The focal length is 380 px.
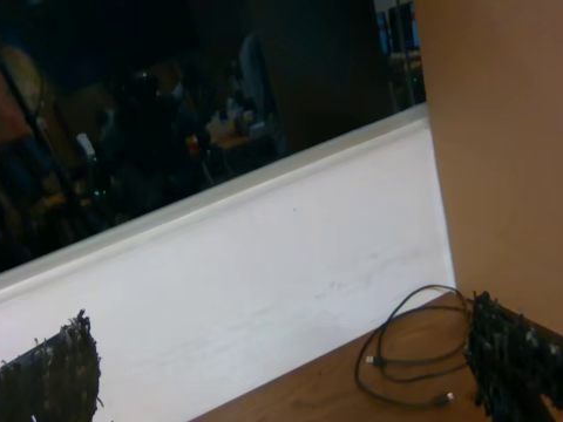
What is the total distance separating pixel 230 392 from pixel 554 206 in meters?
0.60

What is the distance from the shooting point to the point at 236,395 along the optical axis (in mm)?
714

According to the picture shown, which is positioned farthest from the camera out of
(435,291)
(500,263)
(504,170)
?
(435,291)

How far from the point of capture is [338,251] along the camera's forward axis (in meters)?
0.69

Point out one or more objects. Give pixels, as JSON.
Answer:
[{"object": "black cable", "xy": [371, 360]}]

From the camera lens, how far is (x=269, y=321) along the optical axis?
68.8cm

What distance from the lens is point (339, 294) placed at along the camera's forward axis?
72.2cm

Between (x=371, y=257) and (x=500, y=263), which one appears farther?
(x=371, y=257)

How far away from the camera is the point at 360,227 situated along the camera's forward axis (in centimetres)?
69.2

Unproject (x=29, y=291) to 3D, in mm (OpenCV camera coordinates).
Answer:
(-366, 117, 539)

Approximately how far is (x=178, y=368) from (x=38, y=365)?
2.124 feet

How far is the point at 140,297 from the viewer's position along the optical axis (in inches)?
23.44

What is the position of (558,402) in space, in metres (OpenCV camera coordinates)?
(0.046, 0.032, 0.064)

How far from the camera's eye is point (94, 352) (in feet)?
0.31

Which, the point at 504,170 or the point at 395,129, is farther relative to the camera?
the point at 395,129

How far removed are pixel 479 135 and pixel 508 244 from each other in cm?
18.0

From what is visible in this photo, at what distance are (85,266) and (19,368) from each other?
54.6cm

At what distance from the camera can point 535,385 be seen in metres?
0.07
